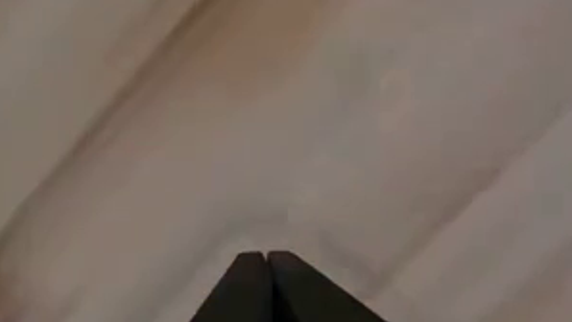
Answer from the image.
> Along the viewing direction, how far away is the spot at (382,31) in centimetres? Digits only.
25.2
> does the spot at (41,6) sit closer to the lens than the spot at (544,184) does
yes
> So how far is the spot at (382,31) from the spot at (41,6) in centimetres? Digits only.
13.2
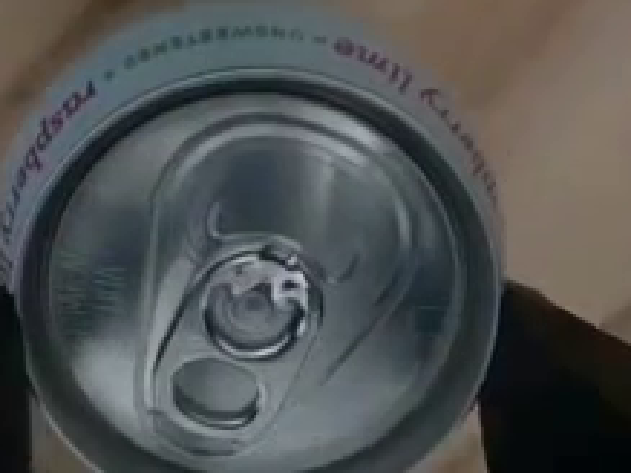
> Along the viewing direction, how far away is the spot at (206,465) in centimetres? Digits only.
10.8
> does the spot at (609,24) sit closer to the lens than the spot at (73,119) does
no
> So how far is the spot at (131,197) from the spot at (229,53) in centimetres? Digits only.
1.8
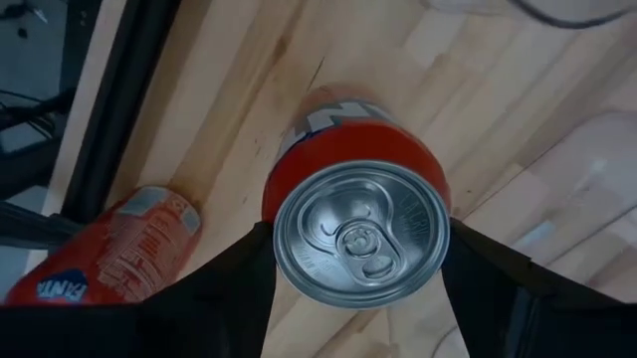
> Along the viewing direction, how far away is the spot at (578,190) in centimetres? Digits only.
24.6
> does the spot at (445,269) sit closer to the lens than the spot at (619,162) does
yes
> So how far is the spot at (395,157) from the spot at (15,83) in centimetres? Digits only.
140.5
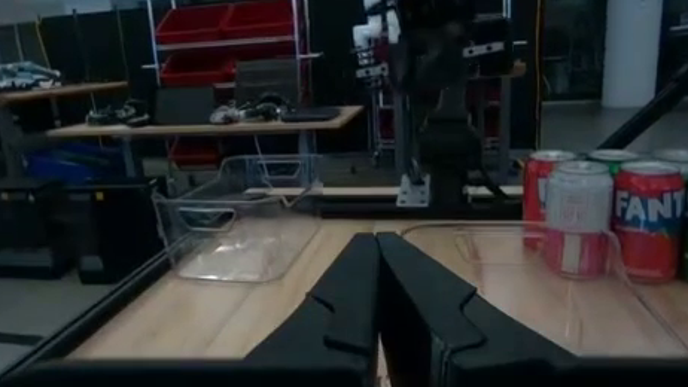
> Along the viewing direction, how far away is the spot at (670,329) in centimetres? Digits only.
44.8
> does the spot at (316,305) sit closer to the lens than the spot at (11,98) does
yes
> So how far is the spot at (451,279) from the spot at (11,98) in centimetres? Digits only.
367.4
